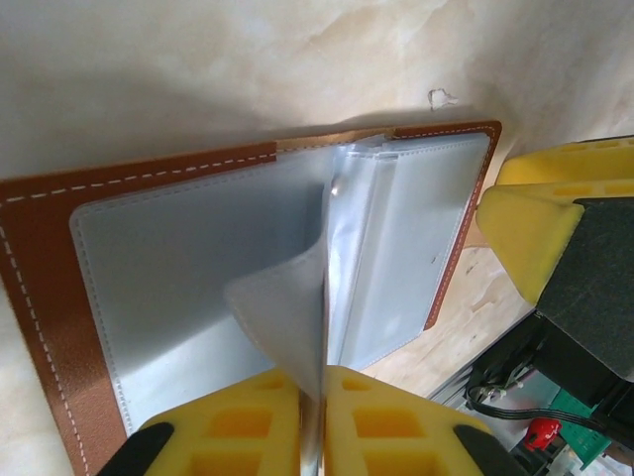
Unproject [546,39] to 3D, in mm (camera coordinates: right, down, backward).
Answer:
(89, -76, -145)

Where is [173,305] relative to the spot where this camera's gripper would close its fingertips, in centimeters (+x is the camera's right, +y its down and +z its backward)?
(-3.6, -1.8, -0.6)

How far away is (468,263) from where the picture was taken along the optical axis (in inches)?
8.01

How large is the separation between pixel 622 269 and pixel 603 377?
0.257 m

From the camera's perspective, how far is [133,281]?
9.0 centimetres

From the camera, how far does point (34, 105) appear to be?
2.58 inches

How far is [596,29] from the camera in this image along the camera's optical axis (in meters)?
0.163

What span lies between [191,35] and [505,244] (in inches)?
4.49

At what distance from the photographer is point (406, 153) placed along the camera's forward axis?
11.7 centimetres

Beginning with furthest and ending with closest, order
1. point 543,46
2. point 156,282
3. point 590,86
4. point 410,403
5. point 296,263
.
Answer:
1. point 590,86
2. point 543,46
3. point 296,263
4. point 156,282
5. point 410,403

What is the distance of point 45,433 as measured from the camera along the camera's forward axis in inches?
3.92

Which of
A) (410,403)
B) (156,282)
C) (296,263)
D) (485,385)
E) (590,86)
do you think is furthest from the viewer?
(485,385)

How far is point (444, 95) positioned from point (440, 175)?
1.02 inches

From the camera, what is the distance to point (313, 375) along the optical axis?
8.2 cm

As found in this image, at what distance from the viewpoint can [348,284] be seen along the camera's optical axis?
0.136 m

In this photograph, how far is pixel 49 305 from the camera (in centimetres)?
8.2

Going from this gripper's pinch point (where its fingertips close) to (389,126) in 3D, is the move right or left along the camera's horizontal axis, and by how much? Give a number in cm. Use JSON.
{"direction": "right", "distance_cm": 2.3}

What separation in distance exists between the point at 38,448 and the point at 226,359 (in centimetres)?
5.2

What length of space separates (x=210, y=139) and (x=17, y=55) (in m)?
0.036

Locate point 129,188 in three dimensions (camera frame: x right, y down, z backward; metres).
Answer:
(-0.037, -0.011, -0.080)

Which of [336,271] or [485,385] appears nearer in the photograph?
[336,271]

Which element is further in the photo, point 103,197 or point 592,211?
point 592,211

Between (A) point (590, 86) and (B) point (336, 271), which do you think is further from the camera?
(A) point (590, 86)

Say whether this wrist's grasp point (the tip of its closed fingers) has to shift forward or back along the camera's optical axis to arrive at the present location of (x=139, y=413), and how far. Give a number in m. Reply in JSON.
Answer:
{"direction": "forward", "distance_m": 0.017}

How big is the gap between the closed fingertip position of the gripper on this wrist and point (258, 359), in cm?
4.2

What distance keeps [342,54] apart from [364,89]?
13 mm

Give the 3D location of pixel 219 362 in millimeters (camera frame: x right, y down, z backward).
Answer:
(-28, 37, -120)
